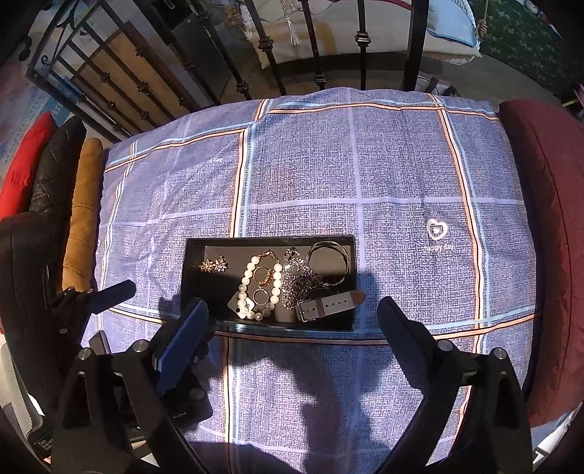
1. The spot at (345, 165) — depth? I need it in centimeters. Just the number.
27.3
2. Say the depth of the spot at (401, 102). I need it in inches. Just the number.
10.8
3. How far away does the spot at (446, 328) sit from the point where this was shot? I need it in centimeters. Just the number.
19.1
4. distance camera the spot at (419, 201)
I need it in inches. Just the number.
9.4
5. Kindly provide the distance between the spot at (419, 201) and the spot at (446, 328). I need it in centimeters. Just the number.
15.5
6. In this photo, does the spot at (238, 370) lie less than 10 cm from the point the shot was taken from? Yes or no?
no
